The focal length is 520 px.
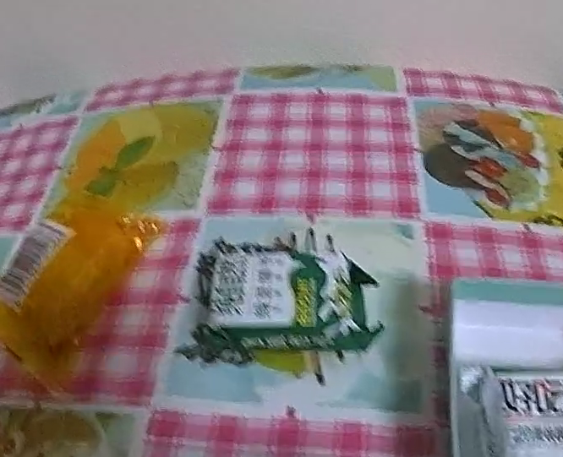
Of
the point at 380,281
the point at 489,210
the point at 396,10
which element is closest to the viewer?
the point at 380,281

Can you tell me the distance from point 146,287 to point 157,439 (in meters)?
0.087

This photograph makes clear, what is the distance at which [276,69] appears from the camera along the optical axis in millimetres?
397

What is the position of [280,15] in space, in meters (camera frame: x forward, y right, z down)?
(0.379, 0.001, -0.167)

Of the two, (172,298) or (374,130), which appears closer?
(172,298)

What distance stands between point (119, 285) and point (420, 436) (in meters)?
0.166

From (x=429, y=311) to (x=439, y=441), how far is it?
0.217ft

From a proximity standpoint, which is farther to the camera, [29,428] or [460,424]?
[29,428]

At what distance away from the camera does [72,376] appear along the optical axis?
22.7 centimetres

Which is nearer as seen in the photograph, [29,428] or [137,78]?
[29,428]

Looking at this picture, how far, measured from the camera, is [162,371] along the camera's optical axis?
0.224 m

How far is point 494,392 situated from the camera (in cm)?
17.4

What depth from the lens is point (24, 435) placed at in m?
0.206

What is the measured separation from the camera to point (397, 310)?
238 millimetres

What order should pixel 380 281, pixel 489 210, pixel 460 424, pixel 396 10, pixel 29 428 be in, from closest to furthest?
pixel 460 424 → pixel 29 428 → pixel 380 281 → pixel 489 210 → pixel 396 10

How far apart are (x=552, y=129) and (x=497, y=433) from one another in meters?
0.250

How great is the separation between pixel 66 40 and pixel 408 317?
36.2 centimetres

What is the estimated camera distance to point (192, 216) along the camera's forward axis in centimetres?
29.8

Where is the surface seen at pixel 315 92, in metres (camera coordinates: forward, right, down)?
(0.368, 0.025, -0.100)

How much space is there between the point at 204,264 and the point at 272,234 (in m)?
0.040

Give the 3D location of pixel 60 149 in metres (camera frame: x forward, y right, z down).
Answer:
(0.369, -0.162, -0.068)

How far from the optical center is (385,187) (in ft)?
0.981

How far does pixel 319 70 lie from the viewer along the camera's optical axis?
0.391 metres
